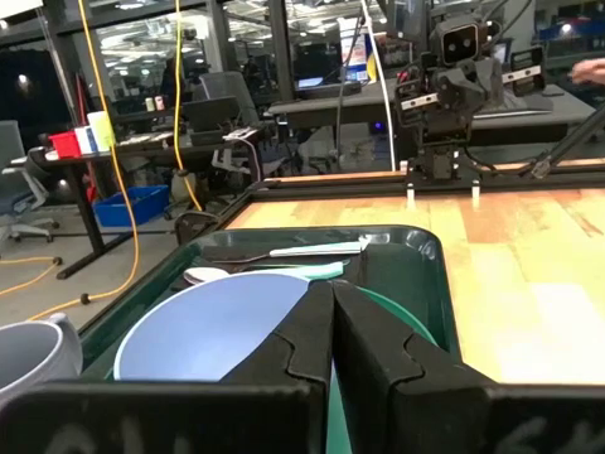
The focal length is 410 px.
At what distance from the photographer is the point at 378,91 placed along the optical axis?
121.0 centimetres

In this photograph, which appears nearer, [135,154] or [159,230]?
[135,154]

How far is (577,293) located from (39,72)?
4.455 m

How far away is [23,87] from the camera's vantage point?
12.222 feet

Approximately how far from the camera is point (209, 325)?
1.079 feet

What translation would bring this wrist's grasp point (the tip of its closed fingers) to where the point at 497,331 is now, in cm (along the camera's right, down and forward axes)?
(17.0, 7.5, 26.5)

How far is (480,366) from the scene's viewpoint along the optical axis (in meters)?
0.335

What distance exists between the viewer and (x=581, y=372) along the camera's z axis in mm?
315

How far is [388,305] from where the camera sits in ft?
1.174

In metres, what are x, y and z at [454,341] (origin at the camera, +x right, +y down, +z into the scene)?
(0.123, 0.093, 0.331)

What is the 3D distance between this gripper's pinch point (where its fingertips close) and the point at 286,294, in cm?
22.2

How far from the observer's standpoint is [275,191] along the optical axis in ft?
2.855

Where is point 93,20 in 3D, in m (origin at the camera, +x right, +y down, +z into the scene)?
(-1.877, -1.851, 3.607)

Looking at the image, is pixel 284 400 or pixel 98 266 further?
pixel 98 266

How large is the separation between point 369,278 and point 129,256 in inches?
106.66

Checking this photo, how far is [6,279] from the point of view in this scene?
2.738m

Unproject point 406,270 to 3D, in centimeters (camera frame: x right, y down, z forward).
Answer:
(12.3, 5.2, 48.8)

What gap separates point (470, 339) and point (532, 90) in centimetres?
35.0

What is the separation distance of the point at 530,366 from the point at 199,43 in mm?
3787

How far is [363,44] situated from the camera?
4.885 feet

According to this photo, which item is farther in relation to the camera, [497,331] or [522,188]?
[522,188]

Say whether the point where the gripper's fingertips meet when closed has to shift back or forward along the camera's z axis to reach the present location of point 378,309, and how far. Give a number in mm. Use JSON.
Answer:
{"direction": "back", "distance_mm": 25}

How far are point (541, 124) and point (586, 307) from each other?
2.568 feet

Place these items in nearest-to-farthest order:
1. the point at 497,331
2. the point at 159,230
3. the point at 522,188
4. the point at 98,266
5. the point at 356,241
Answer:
the point at 497,331
the point at 356,241
the point at 522,188
the point at 98,266
the point at 159,230

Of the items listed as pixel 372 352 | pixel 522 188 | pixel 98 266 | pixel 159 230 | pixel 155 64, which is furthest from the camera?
pixel 155 64

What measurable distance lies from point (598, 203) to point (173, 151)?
2.169 m

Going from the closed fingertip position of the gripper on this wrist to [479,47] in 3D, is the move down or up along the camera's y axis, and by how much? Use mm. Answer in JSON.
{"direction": "up", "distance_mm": 257}
